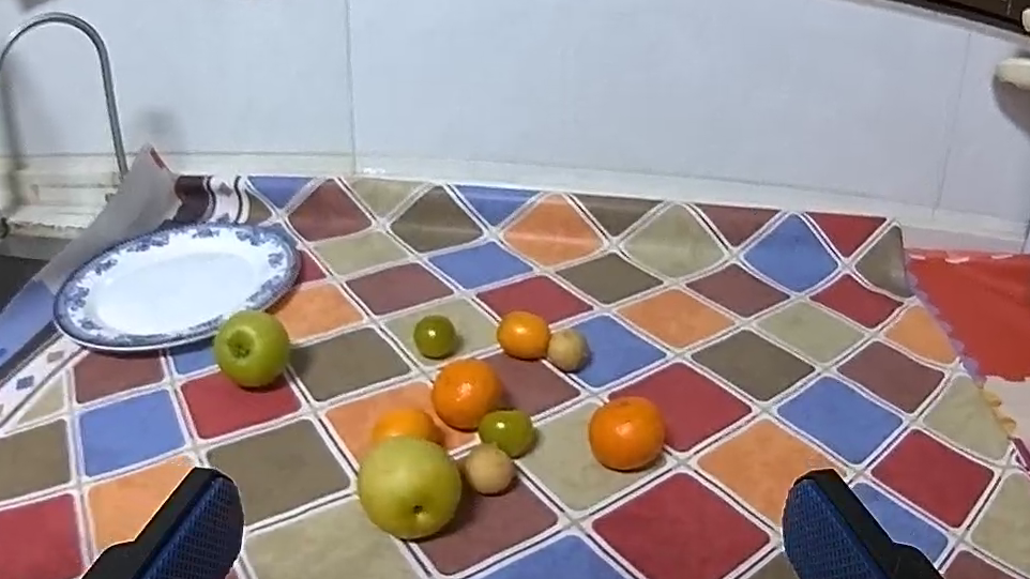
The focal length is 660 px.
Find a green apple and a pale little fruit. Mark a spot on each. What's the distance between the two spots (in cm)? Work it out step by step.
Green apple: pixel (253, 349), depth ≈ 37.8 cm
Pale little fruit: pixel (565, 351), depth ≈ 41.3 cm
Difference across the image ≈ 19.1 cm
Depth difference = 41.3 − 37.8 = 3.5 cm
Distance = √(difference across the image² + depth difference²) = √(19.1² + 3.5²) = 19.4 cm
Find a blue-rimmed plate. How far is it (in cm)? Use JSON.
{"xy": [97, 311], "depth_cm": 46.1}
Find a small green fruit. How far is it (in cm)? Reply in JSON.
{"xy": [435, 335], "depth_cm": 42.6}
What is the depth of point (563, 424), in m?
0.378
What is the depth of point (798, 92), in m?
0.540
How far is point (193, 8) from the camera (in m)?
0.572
